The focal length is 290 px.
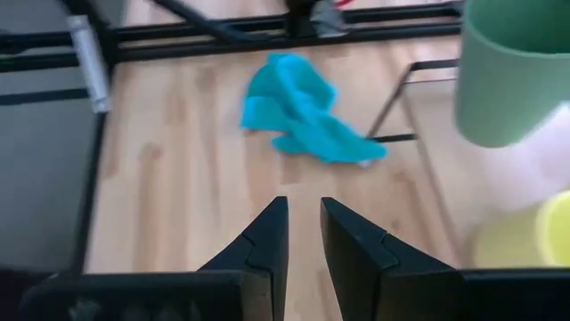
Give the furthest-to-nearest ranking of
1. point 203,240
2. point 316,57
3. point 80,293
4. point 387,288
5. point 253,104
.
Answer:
point 316,57 → point 253,104 → point 203,240 → point 387,288 → point 80,293

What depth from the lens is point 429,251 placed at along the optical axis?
16.44 inches

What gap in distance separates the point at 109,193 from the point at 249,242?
45.9cm

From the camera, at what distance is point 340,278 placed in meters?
0.086

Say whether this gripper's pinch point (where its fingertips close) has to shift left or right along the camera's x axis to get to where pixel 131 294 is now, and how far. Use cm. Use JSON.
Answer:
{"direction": "left", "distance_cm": 2.9}

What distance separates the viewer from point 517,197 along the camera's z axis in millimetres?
297

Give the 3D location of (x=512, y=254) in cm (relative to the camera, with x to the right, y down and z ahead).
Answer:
(17.2, 7.1, 21.6)

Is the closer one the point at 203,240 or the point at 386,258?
the point at 386,258

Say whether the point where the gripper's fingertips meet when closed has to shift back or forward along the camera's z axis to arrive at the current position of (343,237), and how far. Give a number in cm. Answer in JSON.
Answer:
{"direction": "back", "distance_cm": 2.6}

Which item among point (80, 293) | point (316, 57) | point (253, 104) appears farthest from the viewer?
point (316, 57)

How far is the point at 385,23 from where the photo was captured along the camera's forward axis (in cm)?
60.2

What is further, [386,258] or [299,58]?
[299,58]

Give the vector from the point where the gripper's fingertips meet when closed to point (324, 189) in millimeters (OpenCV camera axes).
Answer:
(54, 27, 345)

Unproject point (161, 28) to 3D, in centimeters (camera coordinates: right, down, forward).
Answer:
(-23.9, -25.9, 56.6)

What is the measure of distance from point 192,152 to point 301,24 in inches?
12.10

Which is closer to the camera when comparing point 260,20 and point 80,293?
point 80,293

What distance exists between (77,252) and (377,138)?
48.8 centimetres

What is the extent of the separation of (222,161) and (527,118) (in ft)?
1.255

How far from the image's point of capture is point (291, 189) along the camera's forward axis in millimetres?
453

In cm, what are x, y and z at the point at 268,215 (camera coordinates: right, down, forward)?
(-0.4, 1.6, 8.7)

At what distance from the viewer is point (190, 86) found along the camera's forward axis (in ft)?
1.748

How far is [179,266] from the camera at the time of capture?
404 mm

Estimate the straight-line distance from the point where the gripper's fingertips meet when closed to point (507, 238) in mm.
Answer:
208

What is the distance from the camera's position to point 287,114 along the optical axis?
47.0 cm

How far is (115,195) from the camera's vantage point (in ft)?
1.457

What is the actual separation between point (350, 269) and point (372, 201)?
1.276 ft

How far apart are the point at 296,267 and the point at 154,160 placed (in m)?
0.280
